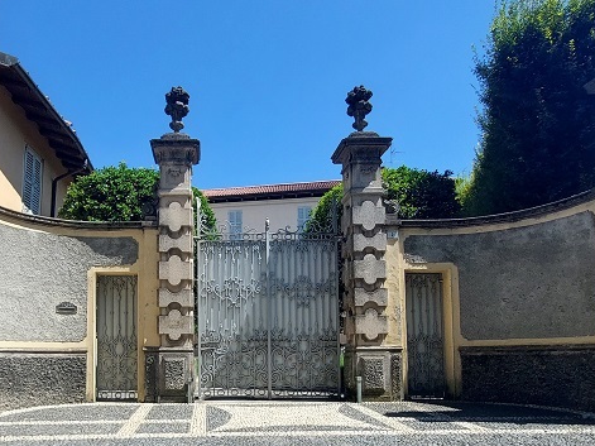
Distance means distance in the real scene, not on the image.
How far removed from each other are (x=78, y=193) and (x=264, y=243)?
8588 millimetres

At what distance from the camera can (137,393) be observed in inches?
436

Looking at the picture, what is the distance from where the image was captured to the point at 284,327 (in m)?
11.6

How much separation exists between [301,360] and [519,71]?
932 cm

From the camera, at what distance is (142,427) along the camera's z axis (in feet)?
27.8

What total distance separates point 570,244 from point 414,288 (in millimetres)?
2604

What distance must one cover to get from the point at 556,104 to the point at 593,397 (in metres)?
8.36

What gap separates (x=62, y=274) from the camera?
10.7 m

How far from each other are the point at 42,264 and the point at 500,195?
35.8 feet

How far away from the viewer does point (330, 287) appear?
11.7 m

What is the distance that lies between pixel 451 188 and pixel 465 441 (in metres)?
11.8

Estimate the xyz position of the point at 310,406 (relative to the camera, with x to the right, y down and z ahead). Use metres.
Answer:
(0.19, 2.80, 10.59)

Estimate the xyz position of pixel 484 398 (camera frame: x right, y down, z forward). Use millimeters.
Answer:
(2959, 2789, 11144)

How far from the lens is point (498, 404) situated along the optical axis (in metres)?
10.7

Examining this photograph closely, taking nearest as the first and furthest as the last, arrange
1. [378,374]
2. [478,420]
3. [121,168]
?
[478,420] < [378,374] < [121,168]

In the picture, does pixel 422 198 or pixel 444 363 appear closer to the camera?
pixel 444 363

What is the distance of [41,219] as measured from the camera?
412 inches

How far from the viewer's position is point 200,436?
7.85 m

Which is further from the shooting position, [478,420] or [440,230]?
[440,230]

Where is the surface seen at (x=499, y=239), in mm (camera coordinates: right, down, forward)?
(3234, 263, 11259)

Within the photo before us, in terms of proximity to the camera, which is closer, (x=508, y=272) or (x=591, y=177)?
(x=508, y=272)

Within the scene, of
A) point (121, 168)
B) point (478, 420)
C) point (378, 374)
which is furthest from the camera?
point (121, 168)

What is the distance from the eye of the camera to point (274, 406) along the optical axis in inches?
419
